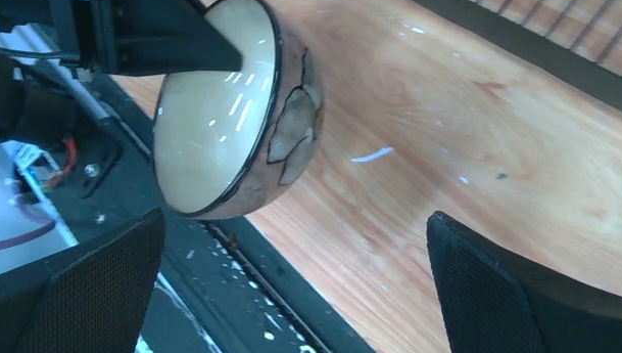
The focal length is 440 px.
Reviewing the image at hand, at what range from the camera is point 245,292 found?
37.6 cm

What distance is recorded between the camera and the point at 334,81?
0.37 meters

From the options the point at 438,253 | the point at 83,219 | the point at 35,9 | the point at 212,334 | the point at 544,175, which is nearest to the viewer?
the point at 438,253

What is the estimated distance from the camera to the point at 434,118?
33.2 centimetres

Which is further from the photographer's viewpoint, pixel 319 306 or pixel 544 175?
pixel 319 306

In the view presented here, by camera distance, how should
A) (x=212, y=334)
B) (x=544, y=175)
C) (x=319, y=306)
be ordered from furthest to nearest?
1. (x=212, y=334)
2. (x=319, y=306)
3. (x=544, y=175)

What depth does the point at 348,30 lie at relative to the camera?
37.4 centimetres

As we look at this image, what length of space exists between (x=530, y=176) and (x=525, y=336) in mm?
245

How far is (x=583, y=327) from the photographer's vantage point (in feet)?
0.21

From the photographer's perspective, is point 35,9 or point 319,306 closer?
point 35,9

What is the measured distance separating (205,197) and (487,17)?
0.675 ft

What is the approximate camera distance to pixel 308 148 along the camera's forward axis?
23.2 cm

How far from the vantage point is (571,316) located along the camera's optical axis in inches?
2.66

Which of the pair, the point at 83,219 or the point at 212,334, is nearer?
the point at 212,334

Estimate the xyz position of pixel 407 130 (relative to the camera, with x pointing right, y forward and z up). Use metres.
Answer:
(0.074, 0.340, 0.036)

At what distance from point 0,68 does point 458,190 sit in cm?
41.1

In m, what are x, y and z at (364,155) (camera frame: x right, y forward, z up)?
(0.042, 0.351, 0.017)

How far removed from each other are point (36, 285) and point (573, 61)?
27.6cm

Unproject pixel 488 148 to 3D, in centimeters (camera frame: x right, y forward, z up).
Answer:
(12.7, 31.2, 2.0)

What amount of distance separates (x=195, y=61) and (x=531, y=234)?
0.813 feet

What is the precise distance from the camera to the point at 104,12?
0.777 ft

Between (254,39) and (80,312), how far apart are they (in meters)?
0.19

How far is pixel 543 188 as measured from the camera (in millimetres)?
294
